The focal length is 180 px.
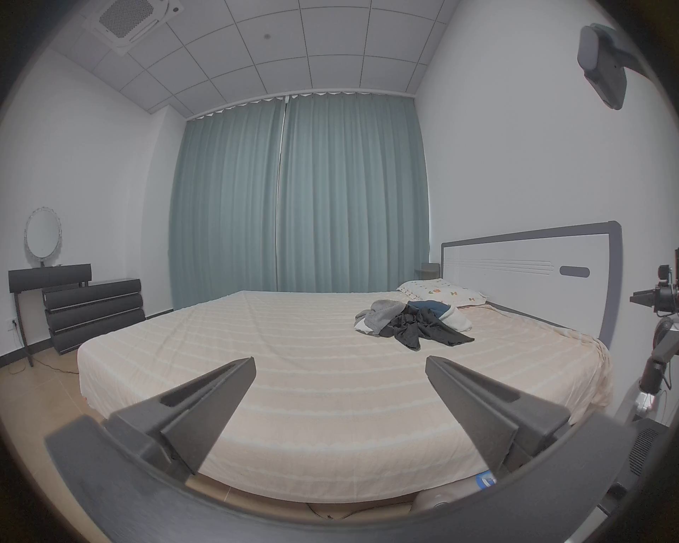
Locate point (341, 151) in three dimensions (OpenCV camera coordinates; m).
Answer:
(0.037, -1.342, 1.840)

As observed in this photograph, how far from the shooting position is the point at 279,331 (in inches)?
29.13

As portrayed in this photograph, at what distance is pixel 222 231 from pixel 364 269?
1.700 meters

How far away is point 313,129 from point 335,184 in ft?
2.523

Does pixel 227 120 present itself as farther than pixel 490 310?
Yes

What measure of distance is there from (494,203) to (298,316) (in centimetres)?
137.8

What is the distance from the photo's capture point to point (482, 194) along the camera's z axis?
1004mm

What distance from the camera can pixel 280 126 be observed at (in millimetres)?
1810

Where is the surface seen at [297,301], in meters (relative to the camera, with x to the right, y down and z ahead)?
(-0.296, 0.217, 1.302)

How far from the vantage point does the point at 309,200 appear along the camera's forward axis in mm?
1880

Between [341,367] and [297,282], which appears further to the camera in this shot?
[297,282]

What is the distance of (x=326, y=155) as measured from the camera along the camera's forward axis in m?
1.843

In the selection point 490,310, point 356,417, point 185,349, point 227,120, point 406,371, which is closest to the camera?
point 356,417

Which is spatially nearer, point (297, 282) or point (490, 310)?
point (490, 310)

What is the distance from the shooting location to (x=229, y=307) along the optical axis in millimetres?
1079

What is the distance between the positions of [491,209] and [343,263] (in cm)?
140.0

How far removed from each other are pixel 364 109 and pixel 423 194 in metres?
1.308

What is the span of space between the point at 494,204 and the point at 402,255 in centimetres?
111.8

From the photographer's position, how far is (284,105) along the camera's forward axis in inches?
70.43

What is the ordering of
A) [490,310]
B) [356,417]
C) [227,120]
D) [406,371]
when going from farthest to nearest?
1. [227,120]
2. [490,310]
3. [406,371]
4. [356,417]

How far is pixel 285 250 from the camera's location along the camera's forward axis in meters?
1.917

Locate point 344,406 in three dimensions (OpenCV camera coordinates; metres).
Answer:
(0.012, 0.291, 0.339)

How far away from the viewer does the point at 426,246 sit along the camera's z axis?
6.377 ft
